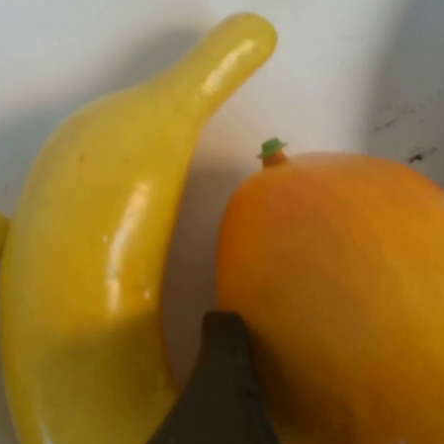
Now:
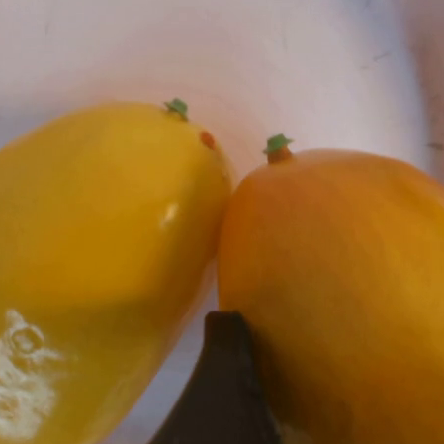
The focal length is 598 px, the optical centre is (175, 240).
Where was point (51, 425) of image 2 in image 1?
out of view
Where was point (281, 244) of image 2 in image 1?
moved
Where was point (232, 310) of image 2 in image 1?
on the gripper
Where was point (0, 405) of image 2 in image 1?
out of view
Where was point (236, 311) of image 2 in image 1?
on the gripper
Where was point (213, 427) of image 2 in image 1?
on the gripper
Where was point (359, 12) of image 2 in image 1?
out of view
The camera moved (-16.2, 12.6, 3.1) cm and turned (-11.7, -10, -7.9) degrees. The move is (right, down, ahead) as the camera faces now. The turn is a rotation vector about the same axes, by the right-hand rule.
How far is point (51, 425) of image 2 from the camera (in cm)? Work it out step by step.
Match in image 1: out of view, so can't triangulate
Depth by eye ≈ 13.4 cm
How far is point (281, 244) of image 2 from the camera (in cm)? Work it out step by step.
Match in image 1: it moved, so can't triangulate
Depth by eye ≈ 10.6 cm
